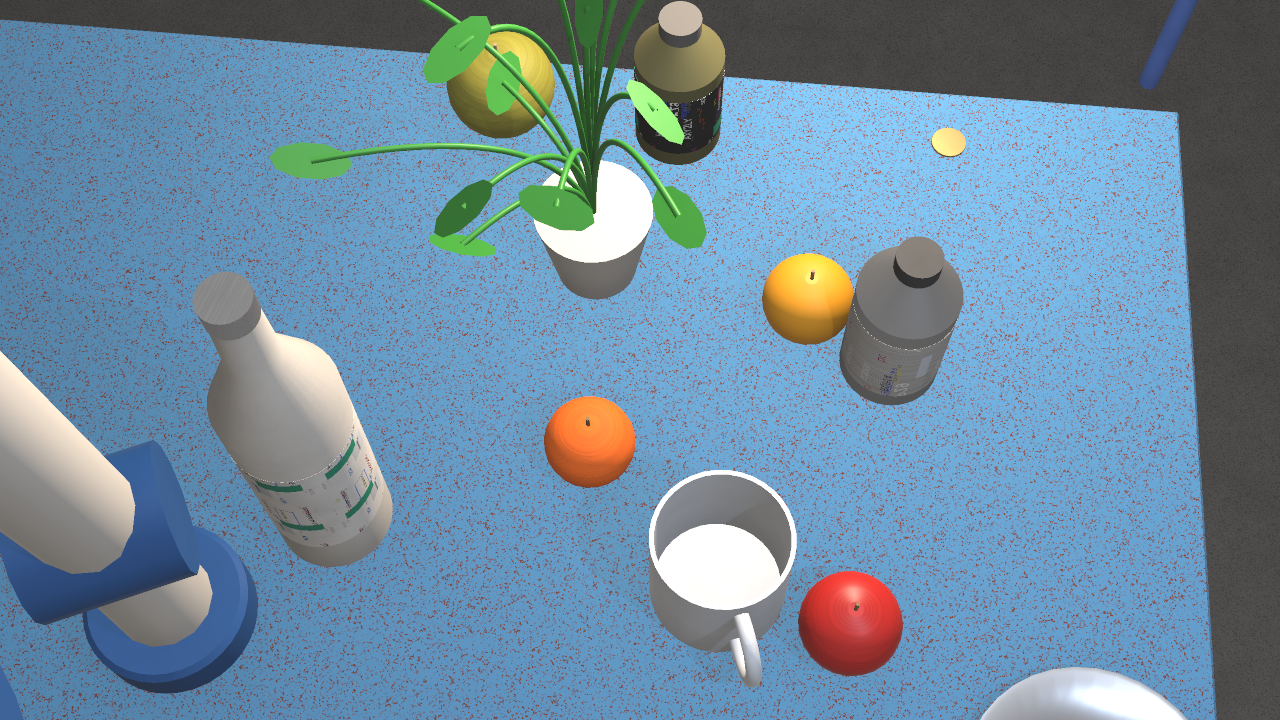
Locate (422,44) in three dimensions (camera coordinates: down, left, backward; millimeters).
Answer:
(-477, 329, -2309)

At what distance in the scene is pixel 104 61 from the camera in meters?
1.196

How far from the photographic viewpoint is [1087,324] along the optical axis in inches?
42.75

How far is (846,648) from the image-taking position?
3.050 ft

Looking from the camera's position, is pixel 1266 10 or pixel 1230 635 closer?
pixel 1230 635

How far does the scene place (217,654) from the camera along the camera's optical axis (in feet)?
3.123

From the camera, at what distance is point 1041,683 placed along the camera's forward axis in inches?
37.72

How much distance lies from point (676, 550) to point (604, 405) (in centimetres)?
10.7

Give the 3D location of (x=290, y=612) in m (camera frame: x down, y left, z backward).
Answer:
(0.165, 0.228, -0.997)

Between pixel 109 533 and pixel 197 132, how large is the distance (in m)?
0.460

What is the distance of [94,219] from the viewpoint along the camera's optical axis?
3.712 ft

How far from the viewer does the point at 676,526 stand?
3.259 ft

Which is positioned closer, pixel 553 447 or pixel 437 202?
pixel 553 447

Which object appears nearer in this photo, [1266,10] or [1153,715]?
[1153,715]

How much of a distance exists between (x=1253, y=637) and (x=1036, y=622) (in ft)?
3.438

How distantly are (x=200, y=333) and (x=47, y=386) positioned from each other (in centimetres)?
11.0

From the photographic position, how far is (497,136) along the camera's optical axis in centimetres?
113.2

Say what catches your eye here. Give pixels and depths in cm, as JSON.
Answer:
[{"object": "coin", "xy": [948, 142], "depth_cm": 115.3}]
